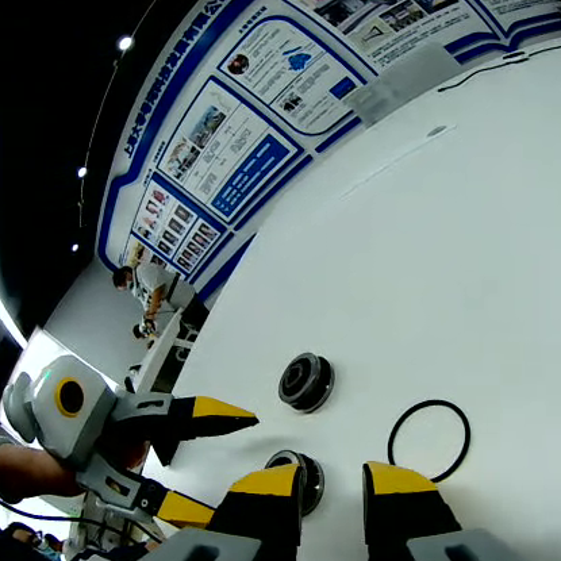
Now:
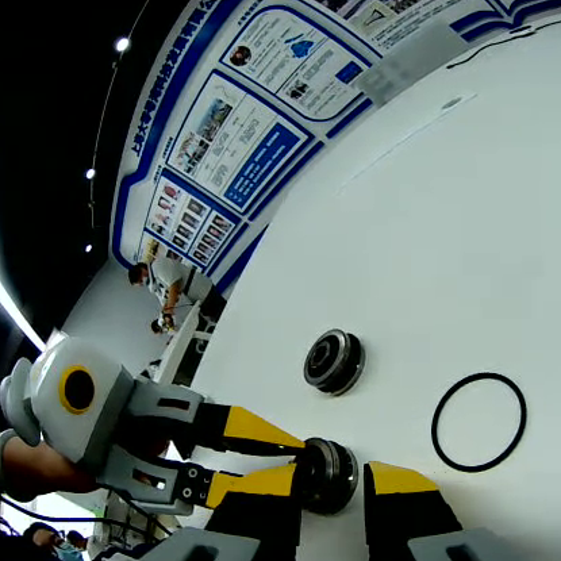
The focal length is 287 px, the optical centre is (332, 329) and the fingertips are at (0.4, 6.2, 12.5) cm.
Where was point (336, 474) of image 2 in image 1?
[305, 484]
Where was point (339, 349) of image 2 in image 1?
[311, 371]
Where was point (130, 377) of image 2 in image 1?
[113, 395]
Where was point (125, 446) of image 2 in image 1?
[102, 455]
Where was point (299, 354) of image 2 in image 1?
[275, 374]
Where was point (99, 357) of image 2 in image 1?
[88, 371]
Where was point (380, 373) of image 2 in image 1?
[347, 393]
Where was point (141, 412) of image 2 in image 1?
[123, 417]
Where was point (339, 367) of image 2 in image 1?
[311, 387]
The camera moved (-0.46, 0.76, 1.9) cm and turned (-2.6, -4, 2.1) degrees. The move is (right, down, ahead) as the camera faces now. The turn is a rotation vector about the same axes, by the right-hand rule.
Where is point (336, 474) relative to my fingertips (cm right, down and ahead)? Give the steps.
In image 1: (305, 484)
Lens distortion: too large to triangulate
Estimated depth ≈ 12.8 cm
Right of the camera ≈ 0.2 cm
Down from the camera ≈ 7.1 cm
Offset = (right, down, depth) - fingertips = (0.2, 7.1, 12.8) - (0.4, 6.2, 12.5) = (-0.2, 0.9, 0.3) cm
Between the fingers? yes
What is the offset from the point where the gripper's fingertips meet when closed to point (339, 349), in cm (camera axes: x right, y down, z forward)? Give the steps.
In image 1: (311, 371)
Lens distortion: small
Without the rotation = (311, 371) rotated by (2.6, 4, -2.1) degrees = (332, 358)
Disparity in y = 358 - 349 = 9 px, too small to triangulate
Estimated depth ≈ 17.8 cm
Right of the camera = (x - centre x) * depth / focal length = (339 - 332) * 17.8 / 287 = 0.4 cm
Down from the camera = (y - centre y) * depth / focal length = (349 - 329) * 17.8 / 287 = 1.2 cm
Offset = (right, down, depth) - fingertips = (0.4, 1.2, 17.8) - (0.4, 6.2, 12.5) = (0.0, -5.0, 5.3) cm
Between the fingers? no
